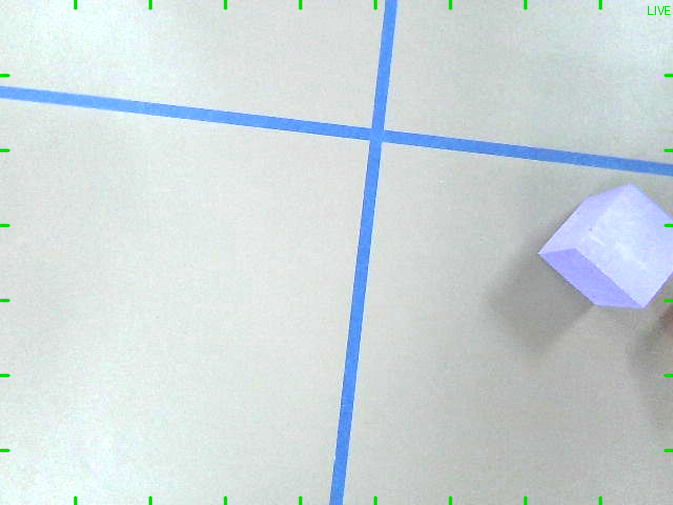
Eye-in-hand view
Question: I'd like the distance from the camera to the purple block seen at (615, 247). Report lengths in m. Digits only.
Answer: 0.324

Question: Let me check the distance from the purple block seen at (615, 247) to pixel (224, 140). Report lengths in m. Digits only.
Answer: 0.293

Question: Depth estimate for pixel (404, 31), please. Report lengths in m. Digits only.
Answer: 0.391

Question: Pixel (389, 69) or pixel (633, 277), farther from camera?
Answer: pixel (389, 69)

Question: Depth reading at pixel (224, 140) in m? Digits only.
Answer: 0.384

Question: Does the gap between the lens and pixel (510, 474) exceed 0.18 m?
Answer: Yes

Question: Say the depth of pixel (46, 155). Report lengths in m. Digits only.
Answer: 0.381

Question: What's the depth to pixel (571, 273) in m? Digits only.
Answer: 0.362

